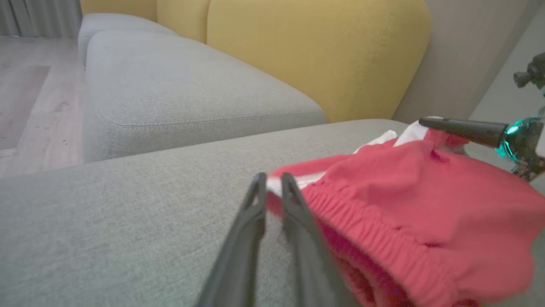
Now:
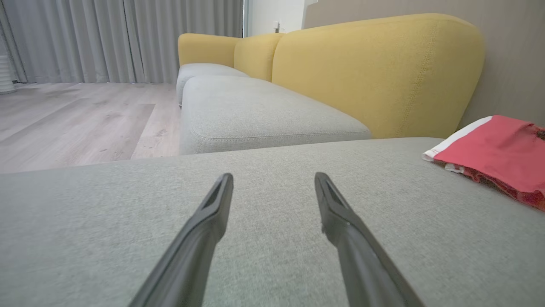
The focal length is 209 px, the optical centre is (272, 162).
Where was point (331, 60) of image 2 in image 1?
[278, 24]
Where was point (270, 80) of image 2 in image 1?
[205, 41]
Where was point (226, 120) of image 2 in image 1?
[151, 99]
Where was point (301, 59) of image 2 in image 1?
[242, 19]
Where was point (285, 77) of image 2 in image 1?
[224, 39]
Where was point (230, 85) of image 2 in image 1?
[153, 45]
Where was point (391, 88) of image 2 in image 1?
[345, 63]
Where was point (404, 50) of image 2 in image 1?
[361, 20]
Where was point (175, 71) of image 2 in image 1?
[76, 22]
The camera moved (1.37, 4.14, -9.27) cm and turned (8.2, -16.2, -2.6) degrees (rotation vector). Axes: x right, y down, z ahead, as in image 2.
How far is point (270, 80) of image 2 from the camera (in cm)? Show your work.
In image 1: (205, 41)
Lens distortion: small
Without the rotation = (205, 41) rotated by (-8.2, 16.2, 2.6) degrees = (273, 81)
Shift in x = 273 - 270 = 3 px, too small to triangulate
Estimated depth ~ 155.3 cm
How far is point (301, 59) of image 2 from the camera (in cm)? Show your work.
In image 1: (242, 19)
Lens distortion: small
Without the rotation = (242, 19) rotated by (-8.2, 16.2, 2.6) degrees = (307, 59)
Shift in x = 307 - 301 = 6 px, too small to triangulate
Estimated depth ~ 112.3 cm
